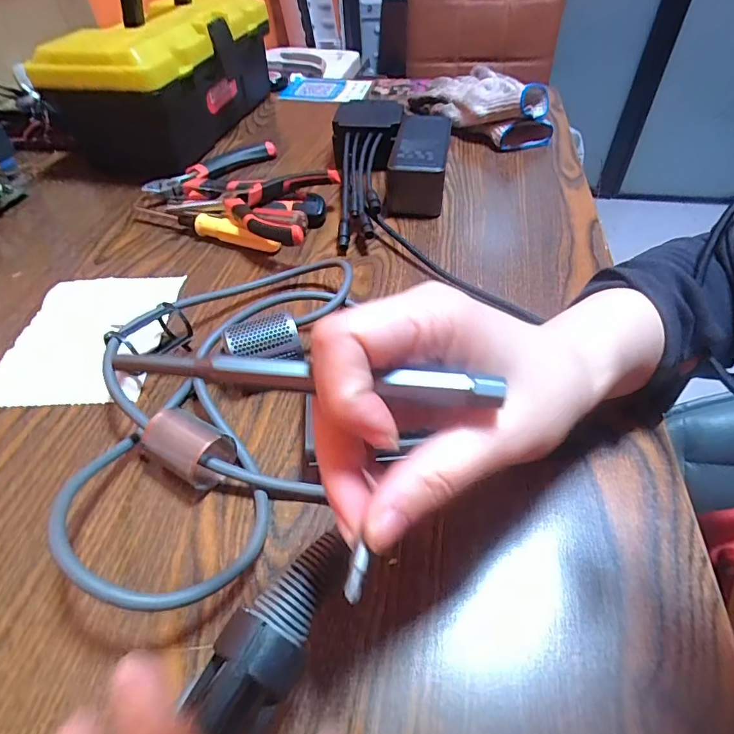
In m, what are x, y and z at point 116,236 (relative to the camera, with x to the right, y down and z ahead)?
(-0.231, -0.122, 0.424)

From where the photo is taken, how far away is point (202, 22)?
0.485 m

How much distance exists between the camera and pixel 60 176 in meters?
0.508

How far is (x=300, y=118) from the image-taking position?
62.4cm

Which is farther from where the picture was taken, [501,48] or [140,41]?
[501,48]

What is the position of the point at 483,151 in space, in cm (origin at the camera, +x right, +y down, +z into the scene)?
(13.4, -24.8, 50.3)

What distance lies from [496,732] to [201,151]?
0.582 metres

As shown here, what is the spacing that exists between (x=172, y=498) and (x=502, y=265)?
0.974ft

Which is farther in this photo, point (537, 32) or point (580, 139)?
point (580, 139)

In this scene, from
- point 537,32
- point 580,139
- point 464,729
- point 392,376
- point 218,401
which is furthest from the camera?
point 580,139

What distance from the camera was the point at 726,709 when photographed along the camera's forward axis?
0.187 metres

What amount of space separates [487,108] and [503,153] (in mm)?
54

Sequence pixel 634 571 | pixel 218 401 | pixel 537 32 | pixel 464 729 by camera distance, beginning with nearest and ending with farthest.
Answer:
1. pixel 464 729
2. pixel 634 571
3. pixel 218 401
4. pixel 537 32

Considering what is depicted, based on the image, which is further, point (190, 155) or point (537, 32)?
point (537, 32)

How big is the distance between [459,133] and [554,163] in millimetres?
117

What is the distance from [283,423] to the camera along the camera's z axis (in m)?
0.287

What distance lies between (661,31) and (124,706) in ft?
5.700

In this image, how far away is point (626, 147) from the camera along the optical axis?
58.46 inches

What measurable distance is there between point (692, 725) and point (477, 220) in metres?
0.370

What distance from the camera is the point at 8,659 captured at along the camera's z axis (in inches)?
8.34

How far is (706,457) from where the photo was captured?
0.464 metres

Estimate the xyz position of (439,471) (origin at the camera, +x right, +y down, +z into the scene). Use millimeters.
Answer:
(22, 31, 137)

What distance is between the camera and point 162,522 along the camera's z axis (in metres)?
0.249
